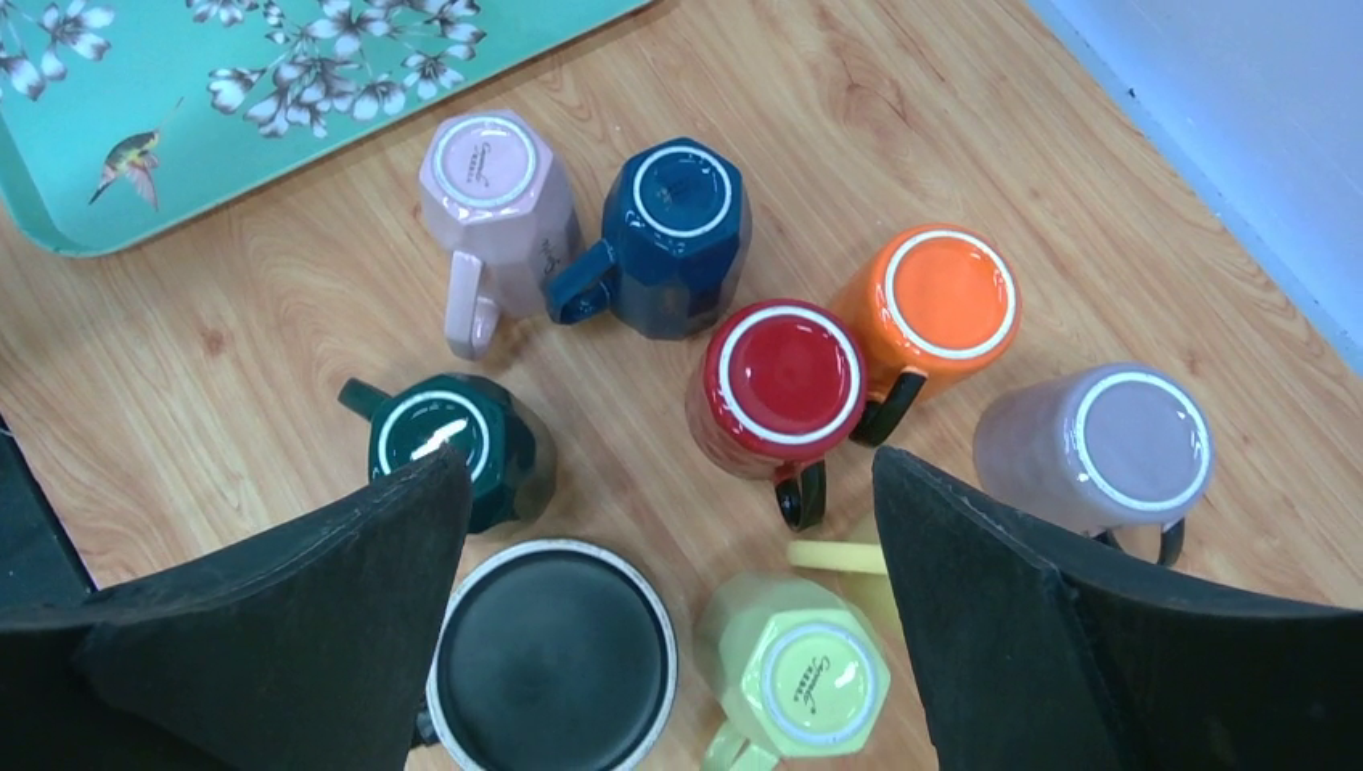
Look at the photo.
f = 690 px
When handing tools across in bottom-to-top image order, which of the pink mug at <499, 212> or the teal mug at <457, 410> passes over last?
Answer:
The pink mug
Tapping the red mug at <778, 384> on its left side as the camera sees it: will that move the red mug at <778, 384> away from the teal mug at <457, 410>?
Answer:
Yes
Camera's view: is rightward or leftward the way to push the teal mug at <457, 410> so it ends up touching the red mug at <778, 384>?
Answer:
Rightward
